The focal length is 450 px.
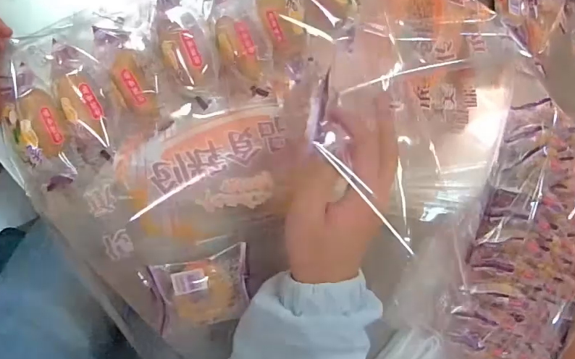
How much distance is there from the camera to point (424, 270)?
1.620 feet

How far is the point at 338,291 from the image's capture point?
32.5cm

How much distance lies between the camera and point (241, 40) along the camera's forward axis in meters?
0.31

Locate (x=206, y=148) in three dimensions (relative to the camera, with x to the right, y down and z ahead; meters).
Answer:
(-0.068, -0.026, 0.373)

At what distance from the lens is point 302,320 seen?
1.041ft

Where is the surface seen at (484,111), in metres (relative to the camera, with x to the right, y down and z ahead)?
(0.247, -0.078, 0.509)

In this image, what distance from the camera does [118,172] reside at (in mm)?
342

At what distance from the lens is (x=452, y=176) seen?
1.606ft

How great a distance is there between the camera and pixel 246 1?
1.126 feet

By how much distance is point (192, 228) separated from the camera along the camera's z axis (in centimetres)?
37.3

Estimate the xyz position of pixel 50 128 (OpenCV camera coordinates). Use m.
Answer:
(-0.158, -0.034, 0.268)

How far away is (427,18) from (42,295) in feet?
1.62

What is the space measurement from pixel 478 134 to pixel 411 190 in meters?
0.12

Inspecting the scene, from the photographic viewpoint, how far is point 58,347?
38.3 cm
